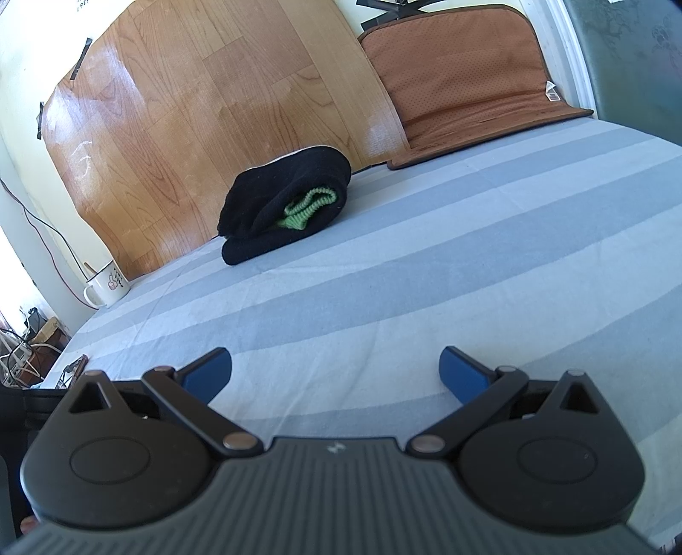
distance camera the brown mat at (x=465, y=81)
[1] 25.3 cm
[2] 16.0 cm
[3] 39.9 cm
3
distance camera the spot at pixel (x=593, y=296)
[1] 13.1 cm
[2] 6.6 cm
1
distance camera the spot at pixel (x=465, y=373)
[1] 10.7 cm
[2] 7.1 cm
1
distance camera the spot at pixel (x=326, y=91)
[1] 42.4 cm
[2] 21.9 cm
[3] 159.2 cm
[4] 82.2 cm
1
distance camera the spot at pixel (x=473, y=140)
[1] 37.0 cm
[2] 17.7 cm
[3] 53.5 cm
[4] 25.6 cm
1
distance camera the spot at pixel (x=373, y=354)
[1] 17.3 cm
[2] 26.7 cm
1
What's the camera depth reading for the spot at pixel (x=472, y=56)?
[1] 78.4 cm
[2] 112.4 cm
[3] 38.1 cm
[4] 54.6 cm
3
